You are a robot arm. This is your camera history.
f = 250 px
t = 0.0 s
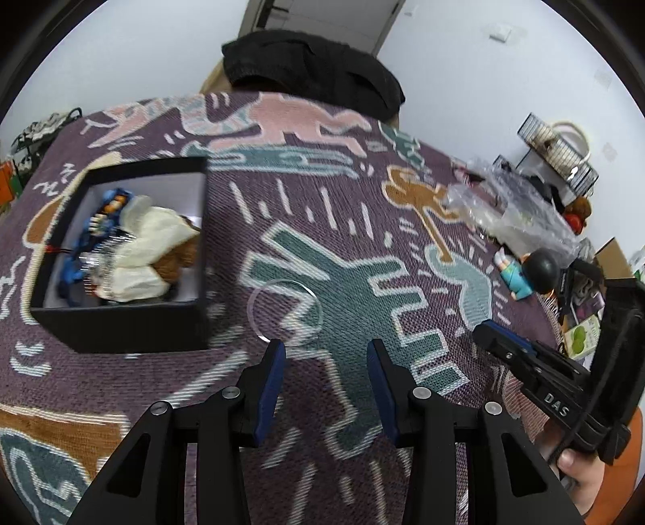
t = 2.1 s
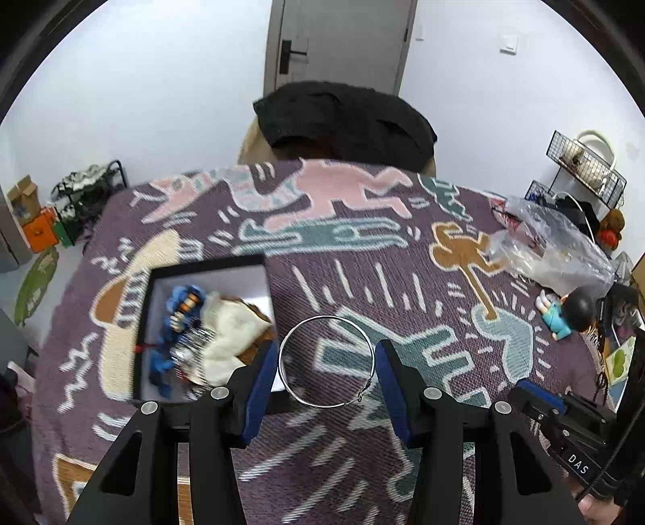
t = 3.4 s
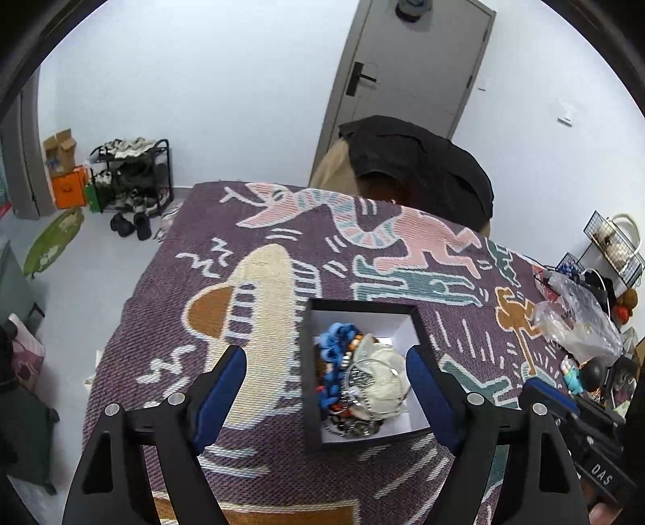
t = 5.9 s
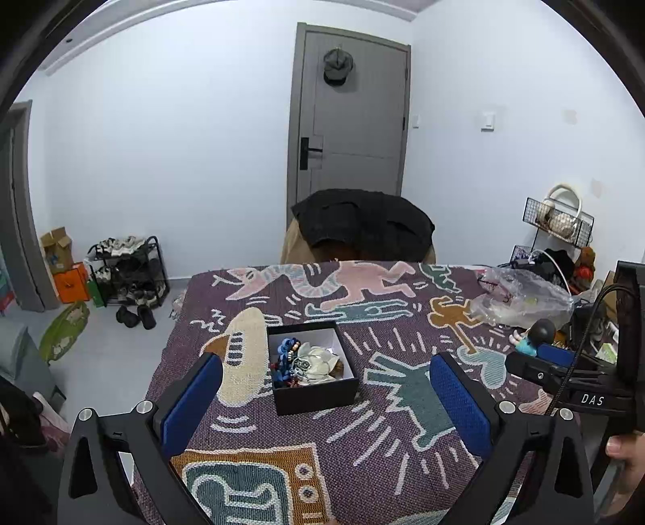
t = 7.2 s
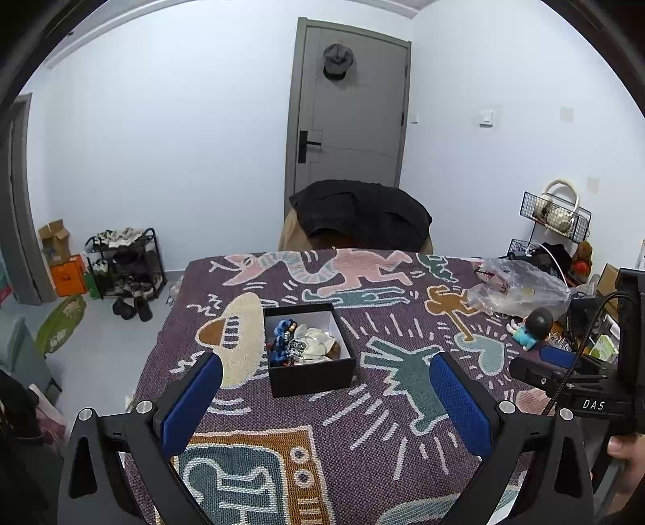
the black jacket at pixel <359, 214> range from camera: 79.9 cm
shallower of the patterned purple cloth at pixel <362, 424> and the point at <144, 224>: The patterned purple cloth at pixel <362, 424>
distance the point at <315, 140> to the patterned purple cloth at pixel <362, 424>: 171.5 cm
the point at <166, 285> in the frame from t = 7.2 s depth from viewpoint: 172.8 cm
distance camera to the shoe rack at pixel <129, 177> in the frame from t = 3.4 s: 115.6 cm
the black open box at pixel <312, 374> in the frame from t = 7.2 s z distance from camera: 27.7 cm
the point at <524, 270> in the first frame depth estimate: 26.3 cm
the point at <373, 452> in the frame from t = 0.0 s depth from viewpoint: 12.9 cm
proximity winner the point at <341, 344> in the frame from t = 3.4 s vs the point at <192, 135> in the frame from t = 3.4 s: The point at <341, 344> in the frame from t = 3.4 s
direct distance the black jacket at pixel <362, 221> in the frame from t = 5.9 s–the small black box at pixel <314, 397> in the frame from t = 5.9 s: 63.6 cm
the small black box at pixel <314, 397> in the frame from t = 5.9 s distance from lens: 27.8 cm
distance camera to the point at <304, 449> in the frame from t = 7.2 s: 22.8 cm
